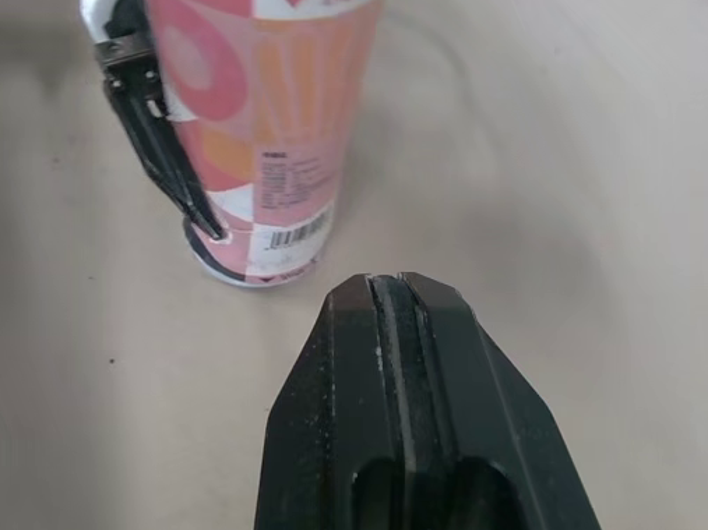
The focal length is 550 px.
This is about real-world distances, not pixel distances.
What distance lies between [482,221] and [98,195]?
19.0cm

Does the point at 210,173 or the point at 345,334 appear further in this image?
the point at 210,173

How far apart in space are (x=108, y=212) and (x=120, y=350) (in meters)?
0.070

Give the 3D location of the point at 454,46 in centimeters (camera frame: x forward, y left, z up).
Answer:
(31.7, -5.9, 12.9)

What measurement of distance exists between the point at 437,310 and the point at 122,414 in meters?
0.192

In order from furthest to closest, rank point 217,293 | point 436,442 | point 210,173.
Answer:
1. point 217,293
2. point 210,173
3. point 436,442

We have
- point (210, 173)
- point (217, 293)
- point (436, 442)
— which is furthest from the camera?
point (217, 293)

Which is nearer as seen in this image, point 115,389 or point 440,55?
point 115,389

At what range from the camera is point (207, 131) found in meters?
0.161

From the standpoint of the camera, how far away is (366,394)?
0.064 m

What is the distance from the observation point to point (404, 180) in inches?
10.96

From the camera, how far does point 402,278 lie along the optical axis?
0.289ft

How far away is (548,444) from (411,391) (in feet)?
0.053

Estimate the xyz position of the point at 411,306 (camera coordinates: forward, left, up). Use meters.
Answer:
(0.078, -0.008, -0.006)

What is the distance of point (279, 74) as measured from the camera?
0.137 m

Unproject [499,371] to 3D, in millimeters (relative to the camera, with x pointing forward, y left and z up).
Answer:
(69, -18, -13)

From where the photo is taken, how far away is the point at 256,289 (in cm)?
25.2

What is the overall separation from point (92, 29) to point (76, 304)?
0.119 metres

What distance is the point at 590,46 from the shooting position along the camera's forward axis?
331 millimetres

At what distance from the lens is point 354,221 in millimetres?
267

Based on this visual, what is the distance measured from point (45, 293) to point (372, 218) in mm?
154

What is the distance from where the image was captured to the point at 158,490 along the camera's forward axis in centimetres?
21.5

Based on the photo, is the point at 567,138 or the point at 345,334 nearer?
the point at 345,334
